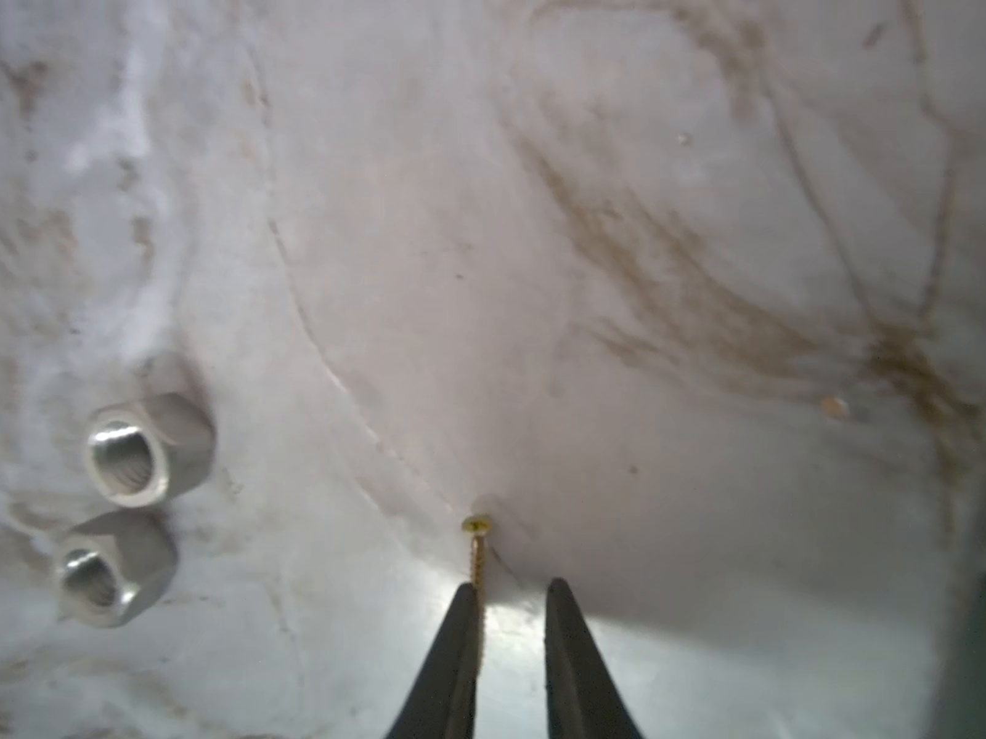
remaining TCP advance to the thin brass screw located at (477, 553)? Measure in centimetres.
0.9
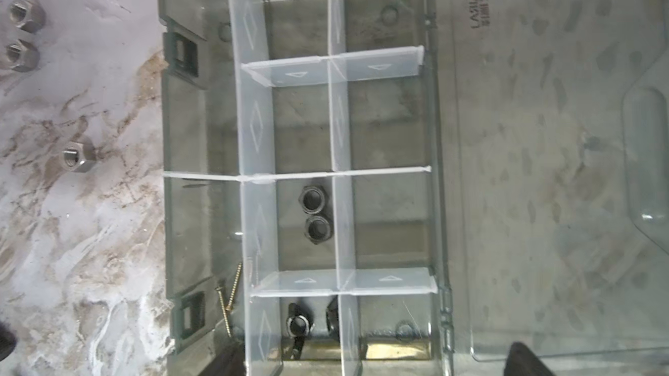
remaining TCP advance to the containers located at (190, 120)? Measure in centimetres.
20.5
